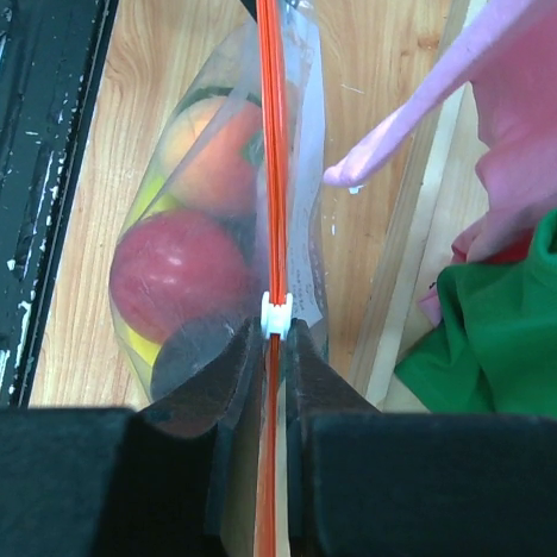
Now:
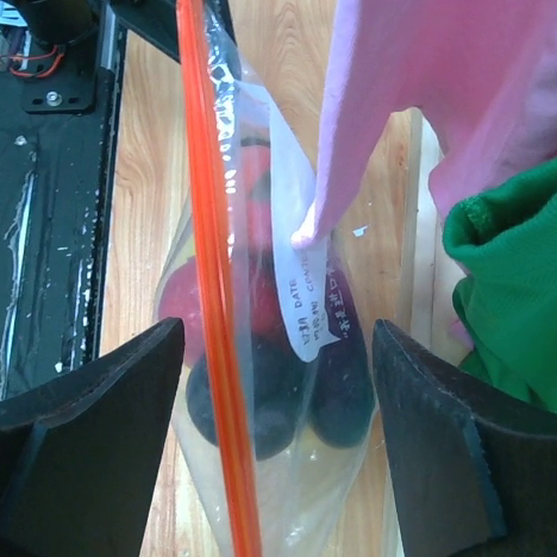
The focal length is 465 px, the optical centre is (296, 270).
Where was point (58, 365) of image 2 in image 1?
[11, 263]
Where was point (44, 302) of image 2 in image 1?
[2, 190]
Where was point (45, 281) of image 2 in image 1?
[6, 166]
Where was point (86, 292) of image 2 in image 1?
[53, 188]
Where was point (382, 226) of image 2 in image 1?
[377, 189]
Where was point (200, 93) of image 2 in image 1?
moved
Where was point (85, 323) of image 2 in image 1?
[48, 222]
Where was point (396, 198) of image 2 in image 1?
[397, 164]
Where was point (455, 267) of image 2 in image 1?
[437, 245]
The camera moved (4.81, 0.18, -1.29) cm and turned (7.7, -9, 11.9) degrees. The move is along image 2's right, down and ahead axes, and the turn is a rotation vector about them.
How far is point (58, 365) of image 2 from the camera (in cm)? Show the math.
In image 1: (11, 263)
Lens distortion: small
Without the rotation = (11, 263) rotated by (-7.7, 9, -11.9) degrees = (110, 372)
Disparity in x = 110 - 58 = 52 px
Pixels from centre = 110 - 296 = -186 px
Depth = (focal length * move right - pixels from centre * move ahead) / disparity = (465 * 4.81 - (-186) * (-1.29)) / 52 = (2236.65 - 239.94) / 52 = 1996.71 / 52 = 38.4 cm
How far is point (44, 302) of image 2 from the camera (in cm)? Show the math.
In image 1: (2, 190)
Lens distortion: small
Without the rotation = (2, 190) rotated by (-7.7, 9, -11.9) degrees = (94, 306)
Disparity in x = 94 - 44 = 50 px
Pixels from centre = 94 - 296 = -202 px
Depth = (focal length * move right - pixels from centre * move ahead) / disparity = (465 * 4.81 - (-202) * (-1.29)) / 50 = (2236.65 - 260.58) / 50 = 1976.07 / 50 = 39.5 cm
